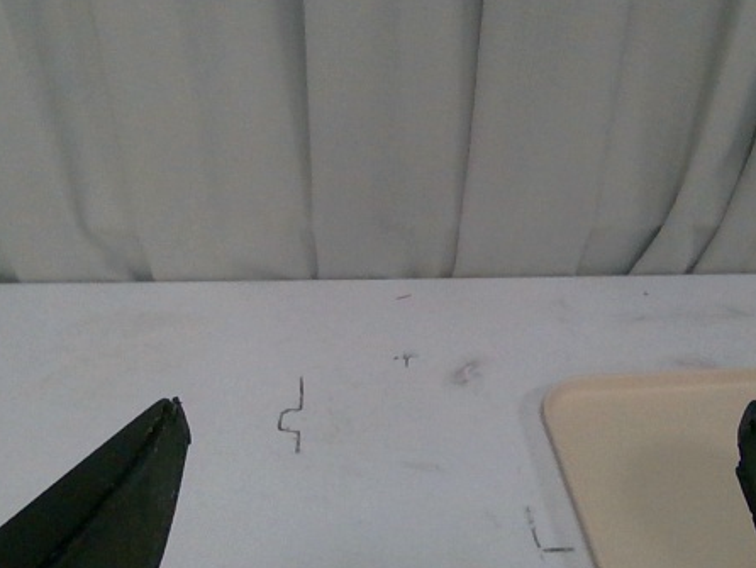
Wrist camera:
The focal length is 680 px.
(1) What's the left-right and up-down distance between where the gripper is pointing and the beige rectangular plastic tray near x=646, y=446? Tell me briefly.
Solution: That's 15.7cm right and 24.9cm down.
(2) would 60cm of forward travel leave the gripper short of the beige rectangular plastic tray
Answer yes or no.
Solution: No.
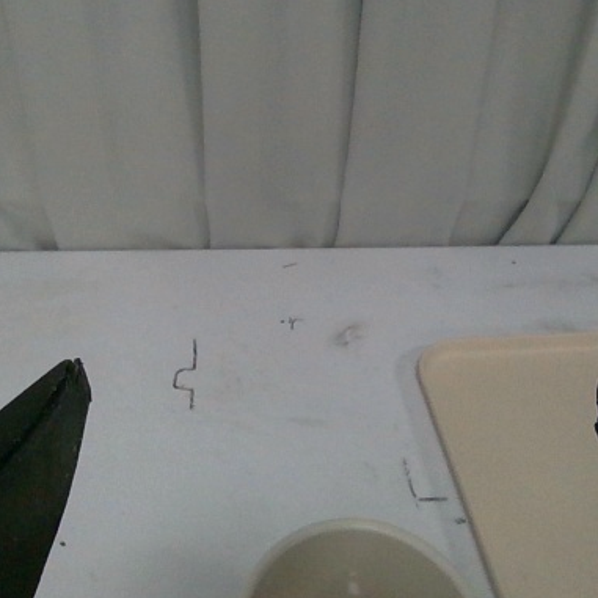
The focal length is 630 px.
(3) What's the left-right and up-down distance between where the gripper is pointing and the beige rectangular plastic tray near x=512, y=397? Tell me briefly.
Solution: That's 15.9cm right and 24.8cm down.
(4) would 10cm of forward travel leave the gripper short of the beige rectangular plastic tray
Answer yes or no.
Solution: Yes.
